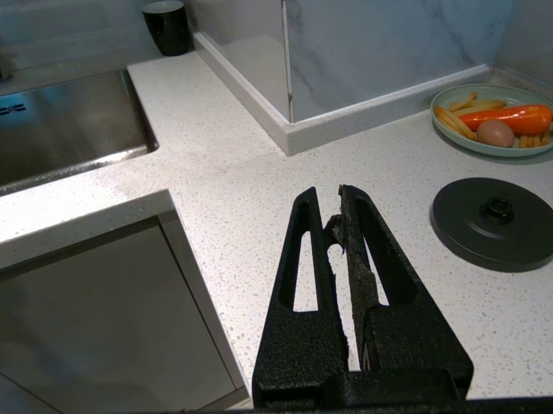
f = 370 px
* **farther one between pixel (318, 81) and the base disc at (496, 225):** Pixel (318, 81)
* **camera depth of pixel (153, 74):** 812 mm
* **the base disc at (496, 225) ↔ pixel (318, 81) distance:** 298 mm
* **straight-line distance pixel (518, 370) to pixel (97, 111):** 938 mm
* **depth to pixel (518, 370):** 302 mm
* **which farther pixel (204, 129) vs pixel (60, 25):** Pixel (60, 25)
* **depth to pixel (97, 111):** 900 mm
